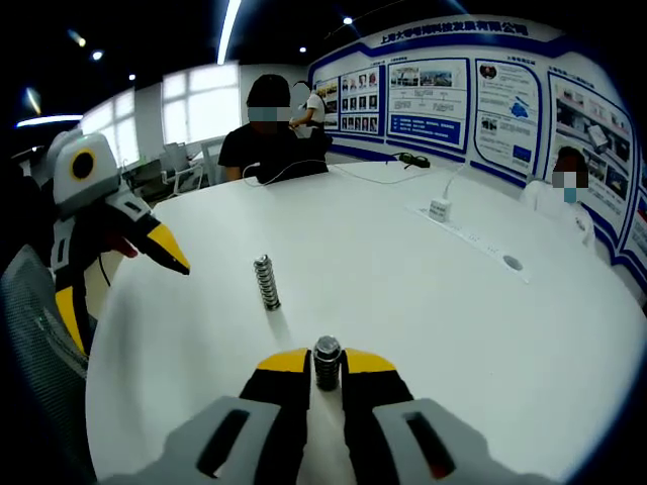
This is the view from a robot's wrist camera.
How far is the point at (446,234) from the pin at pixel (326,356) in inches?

I get 12.0 in.

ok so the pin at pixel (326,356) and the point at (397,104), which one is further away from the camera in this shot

The point at (397,104) is further away.

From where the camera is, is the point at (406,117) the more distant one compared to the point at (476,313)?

yes

